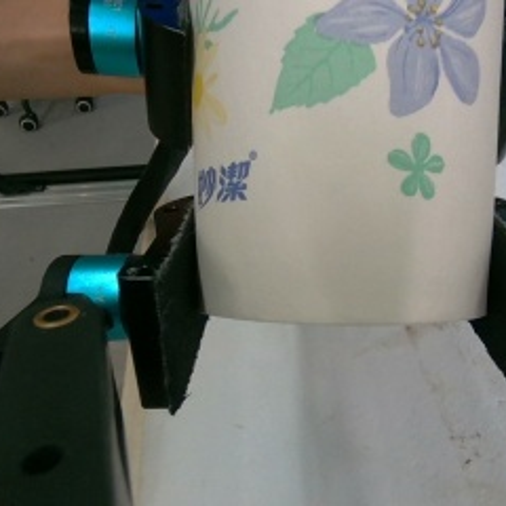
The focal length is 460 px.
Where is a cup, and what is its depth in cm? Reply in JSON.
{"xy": [344, 98], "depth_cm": 7.4}
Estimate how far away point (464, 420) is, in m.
0.212
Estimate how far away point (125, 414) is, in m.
0.221
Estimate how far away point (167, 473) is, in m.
0.201
